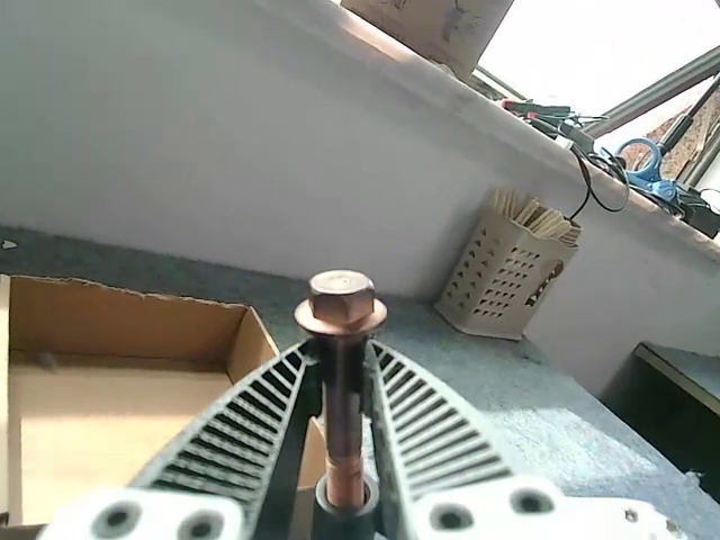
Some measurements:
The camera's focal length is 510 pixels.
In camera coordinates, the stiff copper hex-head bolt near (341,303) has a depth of 4.6in.
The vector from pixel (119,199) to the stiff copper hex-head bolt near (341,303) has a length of 15.2in.
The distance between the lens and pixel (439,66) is 19.0in.
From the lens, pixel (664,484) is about 21.7in away.
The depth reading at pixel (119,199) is 17.3in.
